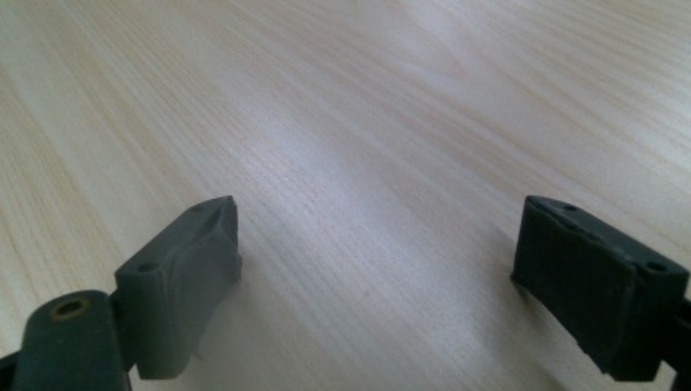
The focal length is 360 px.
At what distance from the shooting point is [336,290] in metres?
0.101

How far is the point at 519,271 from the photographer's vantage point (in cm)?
9.9

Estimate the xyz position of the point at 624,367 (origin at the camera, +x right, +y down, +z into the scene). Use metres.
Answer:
(0.050, 0.031, 0.063)

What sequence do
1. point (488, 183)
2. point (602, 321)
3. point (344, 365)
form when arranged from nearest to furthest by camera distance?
point (602, 321)
point (344, 365)
point (488, 183)

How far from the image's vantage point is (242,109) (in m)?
0.133

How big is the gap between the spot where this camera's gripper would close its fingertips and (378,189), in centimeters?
1.0

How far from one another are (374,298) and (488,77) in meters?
0.099

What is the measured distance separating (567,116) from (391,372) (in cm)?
11.0

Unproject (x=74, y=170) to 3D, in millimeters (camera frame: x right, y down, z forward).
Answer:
(-93, -9, 121)

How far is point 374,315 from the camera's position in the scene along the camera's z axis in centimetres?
9.8

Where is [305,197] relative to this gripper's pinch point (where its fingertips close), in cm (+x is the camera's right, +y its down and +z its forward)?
(-2.2, -0.6, 0.3)

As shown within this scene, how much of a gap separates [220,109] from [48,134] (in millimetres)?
62

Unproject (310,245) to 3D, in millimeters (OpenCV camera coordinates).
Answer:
(-10, 15, 108)

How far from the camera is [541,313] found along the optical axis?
0.320 ft

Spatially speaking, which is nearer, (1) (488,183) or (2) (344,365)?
(2) (344,365)

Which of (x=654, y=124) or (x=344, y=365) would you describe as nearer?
(x=344, y=365)

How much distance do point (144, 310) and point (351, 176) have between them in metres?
0.074

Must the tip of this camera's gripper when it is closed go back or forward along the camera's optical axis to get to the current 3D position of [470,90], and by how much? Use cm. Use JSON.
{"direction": "forward", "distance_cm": 2.5}

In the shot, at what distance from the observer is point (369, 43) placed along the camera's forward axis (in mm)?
150

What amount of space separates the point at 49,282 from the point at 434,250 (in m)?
0.113

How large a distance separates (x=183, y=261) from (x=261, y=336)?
0.130 feet

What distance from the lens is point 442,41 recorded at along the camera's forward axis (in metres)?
0.151

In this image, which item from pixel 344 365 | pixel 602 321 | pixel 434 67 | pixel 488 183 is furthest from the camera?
pixel 434 67

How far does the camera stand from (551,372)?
0.091 m

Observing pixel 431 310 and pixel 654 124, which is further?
pixel 654 124

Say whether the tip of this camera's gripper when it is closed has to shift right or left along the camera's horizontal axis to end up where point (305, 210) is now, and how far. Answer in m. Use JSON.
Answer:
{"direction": "left", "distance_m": 0.021}

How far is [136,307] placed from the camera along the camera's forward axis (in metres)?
0.061
